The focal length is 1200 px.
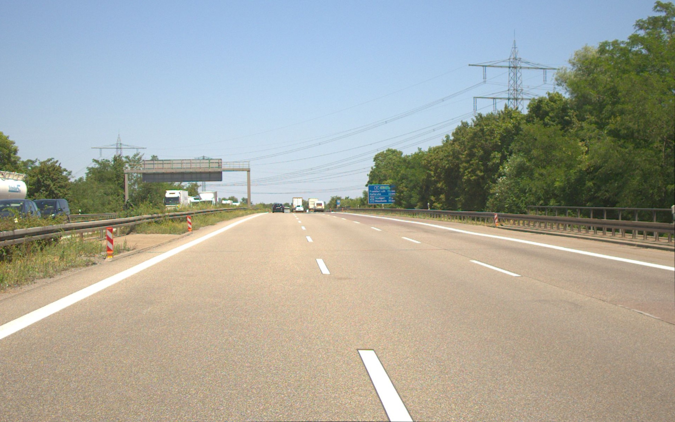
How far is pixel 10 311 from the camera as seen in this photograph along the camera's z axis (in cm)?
1576

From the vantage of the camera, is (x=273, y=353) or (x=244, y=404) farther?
(x=273, y=353)

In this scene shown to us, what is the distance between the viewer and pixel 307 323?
1432cm

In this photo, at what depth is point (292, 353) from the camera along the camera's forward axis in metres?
11.6

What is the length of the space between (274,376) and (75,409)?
2051 mm

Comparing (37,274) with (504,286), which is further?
(37,274)

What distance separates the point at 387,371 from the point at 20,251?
644 inches

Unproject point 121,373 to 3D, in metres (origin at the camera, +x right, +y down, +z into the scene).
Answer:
(-1.83, 1.42, 10.32)

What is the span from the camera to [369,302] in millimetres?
17120

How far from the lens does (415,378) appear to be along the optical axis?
33.3ft

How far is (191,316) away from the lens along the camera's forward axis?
1512 cm

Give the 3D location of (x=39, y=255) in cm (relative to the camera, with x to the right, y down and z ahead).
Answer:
(-662, 108, 2700)

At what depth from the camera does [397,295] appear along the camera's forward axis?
18464 mm

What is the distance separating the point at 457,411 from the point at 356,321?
6078 millimetres

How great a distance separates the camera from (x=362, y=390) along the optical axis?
941 cm

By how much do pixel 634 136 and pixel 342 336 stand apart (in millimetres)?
49405

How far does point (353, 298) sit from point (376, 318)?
2958mm

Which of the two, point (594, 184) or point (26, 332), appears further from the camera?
point (594, 184)

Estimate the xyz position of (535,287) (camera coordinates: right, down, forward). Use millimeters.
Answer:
(3413, 1362, 20517)

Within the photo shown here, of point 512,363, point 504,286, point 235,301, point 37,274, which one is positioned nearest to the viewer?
point 512,363

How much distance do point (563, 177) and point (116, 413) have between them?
222 feet

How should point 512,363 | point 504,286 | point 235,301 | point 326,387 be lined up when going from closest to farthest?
point 326,387
point 512,363
point 235,301
point 504,286

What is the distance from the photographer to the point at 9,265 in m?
20.6
